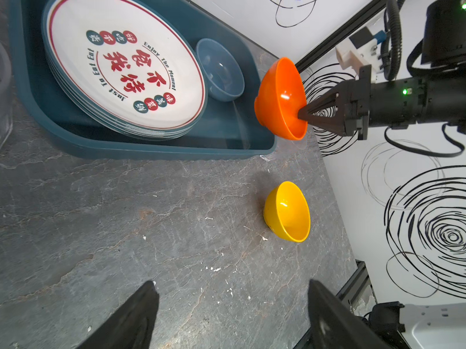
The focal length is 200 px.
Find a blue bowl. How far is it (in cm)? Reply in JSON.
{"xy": [222, 70], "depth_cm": 41.7}
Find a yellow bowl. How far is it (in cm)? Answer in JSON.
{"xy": [286, 215], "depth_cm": 42.4}
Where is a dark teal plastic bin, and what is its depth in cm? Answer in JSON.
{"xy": [228, 135], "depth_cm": 39.8}
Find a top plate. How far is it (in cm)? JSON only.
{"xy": [119, 55], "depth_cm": 26.5}
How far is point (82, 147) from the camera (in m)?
0.170
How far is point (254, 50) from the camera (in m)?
0.589
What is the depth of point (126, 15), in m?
0.281
